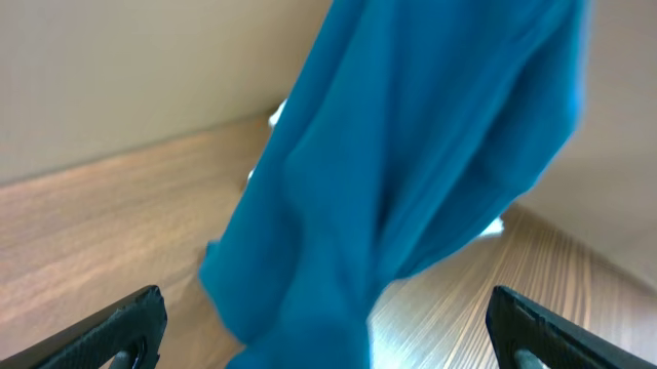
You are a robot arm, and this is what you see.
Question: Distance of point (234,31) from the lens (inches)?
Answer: Close to 19.6in.

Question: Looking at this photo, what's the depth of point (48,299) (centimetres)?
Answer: It's 31.6cm away.

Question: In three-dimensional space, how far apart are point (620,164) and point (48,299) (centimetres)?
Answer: About 78.8cm, straight-line.

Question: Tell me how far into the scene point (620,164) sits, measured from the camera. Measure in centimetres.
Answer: Point (620,164) sits about 53.5cm away.

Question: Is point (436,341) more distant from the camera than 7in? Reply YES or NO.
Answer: YES

